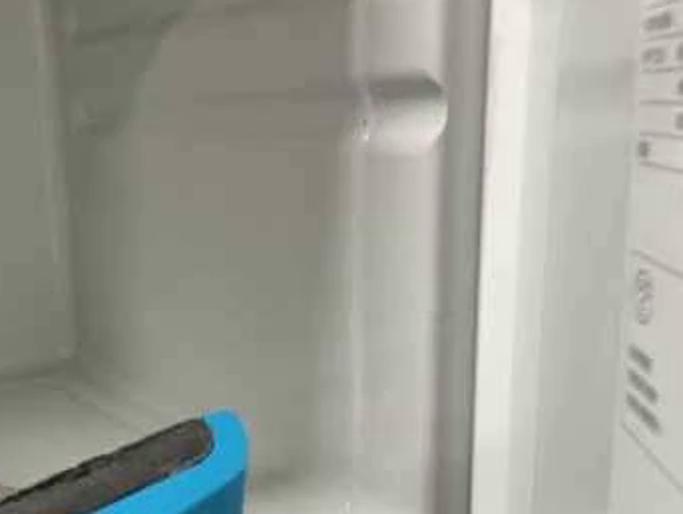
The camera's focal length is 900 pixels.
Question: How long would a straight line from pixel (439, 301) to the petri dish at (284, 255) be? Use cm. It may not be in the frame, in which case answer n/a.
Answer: n/a

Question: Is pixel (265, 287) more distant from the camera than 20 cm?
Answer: Yep.

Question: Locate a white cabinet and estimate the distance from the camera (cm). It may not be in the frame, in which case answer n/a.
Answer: (208, 192), 34.4 cm

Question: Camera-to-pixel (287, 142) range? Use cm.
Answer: 30.8 cm.

